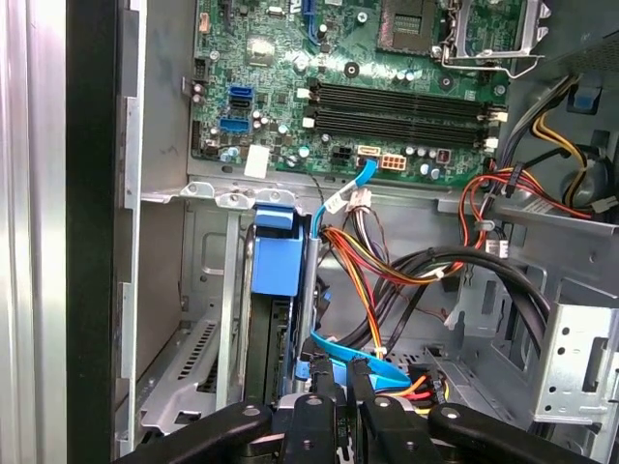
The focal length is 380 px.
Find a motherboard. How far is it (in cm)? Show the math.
Location: (319, 87)
Edge pixels: (191, 88), (506, 94)
Apparent span = √((506 - 191)² + (94 - 88)²) = 315 px
Actual span ≈ 24.7 cm
Depth = focal length × actual span / apparent span = 380 × 24.7 / 315 = 29.8 cm
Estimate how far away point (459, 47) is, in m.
0.291
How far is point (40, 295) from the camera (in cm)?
33.5
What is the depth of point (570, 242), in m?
0.221
